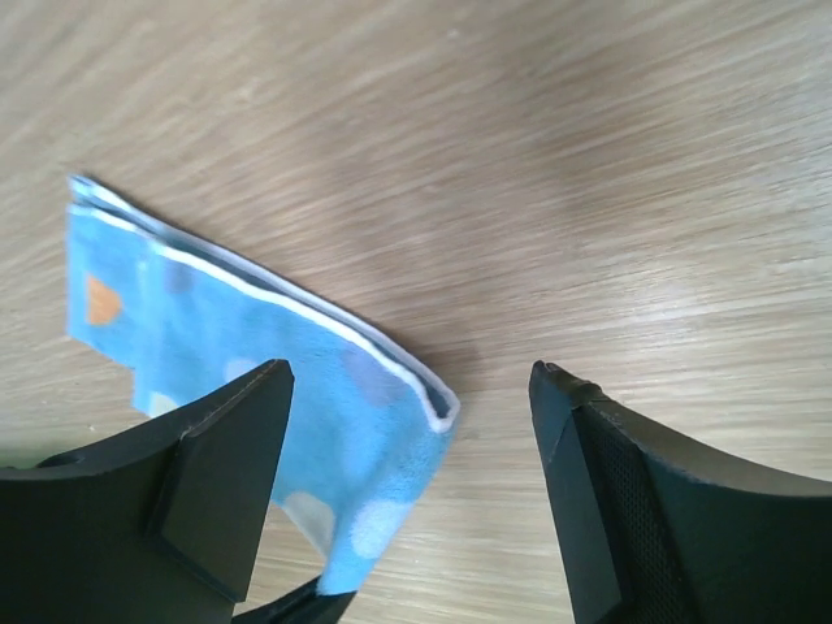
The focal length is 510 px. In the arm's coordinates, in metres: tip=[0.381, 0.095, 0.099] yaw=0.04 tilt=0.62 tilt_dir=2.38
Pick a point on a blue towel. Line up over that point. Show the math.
Blue towel: pixel (189, 315)
Going straight down, the gripper lands at: (498, 279)
Error right in the picture ≈ -0.180 m
Error up in the picture ≈ -0.051 m
Picture right, in the arm's axes = (cos(yaw), sin(yaw)) = (cos(0.04), sin(0.04)) = (0.999, 0.040)
Picture up, in the arm's axes = (-sin(yaw), cos(yaw)) = (-0.040, 0.999)
Move = error right * picture right + error up * picture up = -0.180 * (0.999, 0.040) + (-0.051) * (-0.040, 0.999) = (-0.178, -0.058) m
Goal = tip + move = (0.381, 0.095) + (-0.178, -0.058) = (0.203, 0.037) m
Distance to move = sqrt((-0.178)^2 + (-0.058)^2) = 0.187 m
Lined up already (within 0.02 m)? 0.187 >= 0.02, so no
